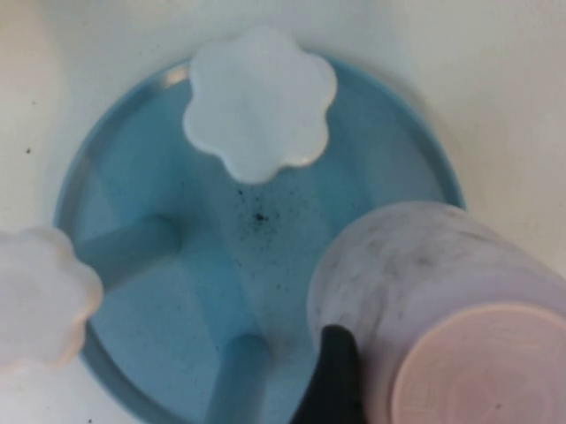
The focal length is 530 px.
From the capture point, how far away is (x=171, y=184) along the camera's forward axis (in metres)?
0.247

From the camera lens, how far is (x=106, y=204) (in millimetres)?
251

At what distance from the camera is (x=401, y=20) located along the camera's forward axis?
240mm

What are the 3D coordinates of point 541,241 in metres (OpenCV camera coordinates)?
(0.120, 0.008, 0.250)

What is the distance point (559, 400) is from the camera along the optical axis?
0.108 m

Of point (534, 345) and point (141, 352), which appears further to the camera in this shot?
point (141, 352)

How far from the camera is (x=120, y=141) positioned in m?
0.247

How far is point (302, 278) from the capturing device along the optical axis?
24.9cm

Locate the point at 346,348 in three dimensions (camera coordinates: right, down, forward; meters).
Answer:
(0.012, 0.024, 0.102)

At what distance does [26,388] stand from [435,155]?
0.222 meters

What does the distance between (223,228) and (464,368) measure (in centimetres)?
15.7

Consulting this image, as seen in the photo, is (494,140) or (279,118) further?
(494,140)

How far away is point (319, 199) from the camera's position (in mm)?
246

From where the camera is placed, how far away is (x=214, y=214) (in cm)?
24.8

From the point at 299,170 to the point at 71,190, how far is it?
10.7cm

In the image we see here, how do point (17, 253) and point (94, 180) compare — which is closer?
point (17, 253)

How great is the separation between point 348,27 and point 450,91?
0.054 m

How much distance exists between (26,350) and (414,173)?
17.8 cm

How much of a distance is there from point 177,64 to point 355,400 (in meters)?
0.196

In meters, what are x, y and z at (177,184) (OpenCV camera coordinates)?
(-0.048, -0.018, 0.247)

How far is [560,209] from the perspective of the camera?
248 millimetres
